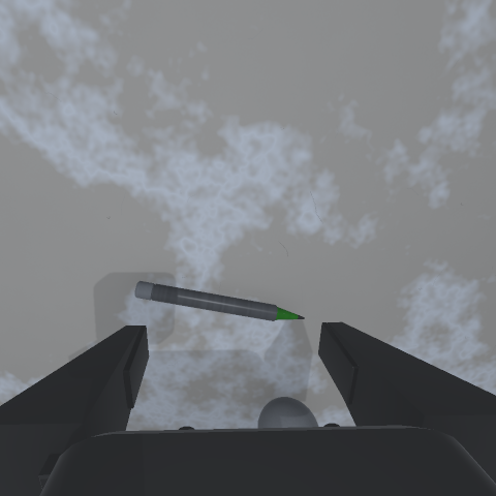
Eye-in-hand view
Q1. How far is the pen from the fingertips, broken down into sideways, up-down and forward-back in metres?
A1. Left by 0.010 m; up by 0.008 m; forward by 0.021 m

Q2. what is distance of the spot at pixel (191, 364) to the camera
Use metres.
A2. Roughly 0.175 m

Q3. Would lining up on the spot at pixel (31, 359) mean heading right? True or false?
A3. False

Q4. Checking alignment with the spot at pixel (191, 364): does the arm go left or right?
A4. Left

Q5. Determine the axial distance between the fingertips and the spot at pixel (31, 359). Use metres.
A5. Roughly 0.032 m

